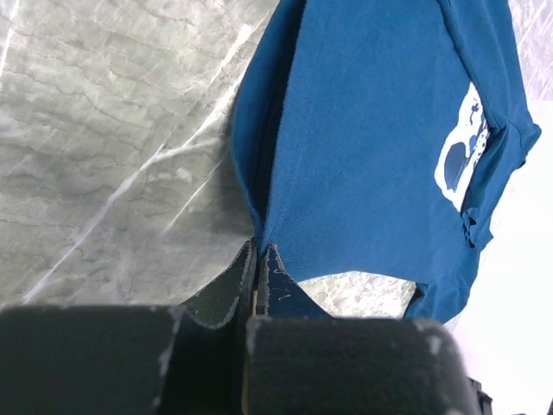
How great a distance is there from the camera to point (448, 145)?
371 mm

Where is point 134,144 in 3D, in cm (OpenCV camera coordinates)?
(-5.9, -2.7, 14.1)

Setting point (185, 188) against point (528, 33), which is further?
point (528, 33)

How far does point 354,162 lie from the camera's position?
0.834ft

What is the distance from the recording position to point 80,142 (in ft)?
0.42

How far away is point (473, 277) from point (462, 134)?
0.31 meters

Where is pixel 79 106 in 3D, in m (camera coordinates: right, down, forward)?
(-0.072, -0.038, 0.123)

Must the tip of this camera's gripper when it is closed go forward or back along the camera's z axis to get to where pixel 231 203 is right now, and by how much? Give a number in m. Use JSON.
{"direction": "forward", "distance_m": 0.037}

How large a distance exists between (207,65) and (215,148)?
0.04 metres

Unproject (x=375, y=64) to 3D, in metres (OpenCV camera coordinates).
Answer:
(0.071, -0.102, 0.237)

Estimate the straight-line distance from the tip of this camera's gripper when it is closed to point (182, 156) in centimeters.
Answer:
5.7

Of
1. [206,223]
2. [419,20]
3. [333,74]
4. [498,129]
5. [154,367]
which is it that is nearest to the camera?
[154,367]

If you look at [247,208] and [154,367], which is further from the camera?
[247,208]

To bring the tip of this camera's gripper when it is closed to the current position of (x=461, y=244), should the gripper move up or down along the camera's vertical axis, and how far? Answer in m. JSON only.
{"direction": "down", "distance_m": 0.035}

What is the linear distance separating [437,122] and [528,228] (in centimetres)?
54.2

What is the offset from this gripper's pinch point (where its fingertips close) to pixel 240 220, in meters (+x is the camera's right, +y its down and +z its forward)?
(-0.014, -0.011, 0.045)

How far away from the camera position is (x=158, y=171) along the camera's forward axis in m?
0.15

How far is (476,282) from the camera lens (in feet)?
2.42

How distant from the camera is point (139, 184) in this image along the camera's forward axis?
147 millimetres

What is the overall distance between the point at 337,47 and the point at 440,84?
16.2 centimetres

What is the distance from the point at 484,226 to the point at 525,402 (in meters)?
0.37

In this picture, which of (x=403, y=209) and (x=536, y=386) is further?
(x=536, y=386)

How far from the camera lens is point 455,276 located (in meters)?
0.53

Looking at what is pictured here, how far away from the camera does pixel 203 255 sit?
0.601 ft

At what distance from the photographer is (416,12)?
25.5cm

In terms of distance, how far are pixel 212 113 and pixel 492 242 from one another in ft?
2.48

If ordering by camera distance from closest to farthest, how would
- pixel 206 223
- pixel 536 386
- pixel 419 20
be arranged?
pixel 206 223, pixel 419 20, pixel 536 386
